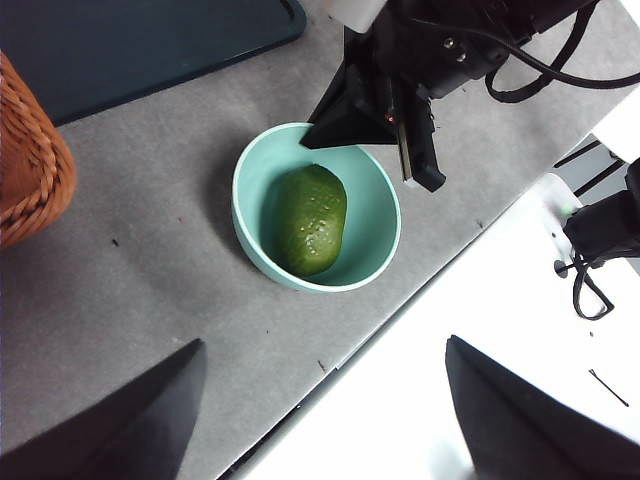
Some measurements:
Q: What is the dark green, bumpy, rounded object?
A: It is an avocado.
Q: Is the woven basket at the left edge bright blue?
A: No, the woven basket is orange-brown.
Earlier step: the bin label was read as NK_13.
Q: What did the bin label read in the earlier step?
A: The bin label read NK_13.
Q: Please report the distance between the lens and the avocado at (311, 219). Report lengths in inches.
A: 11.9 in
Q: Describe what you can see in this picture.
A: A black robot gripper reaches over a pale green bowl holding an avocado on a grey surface, with a dark tray and a woven basket partly in view.
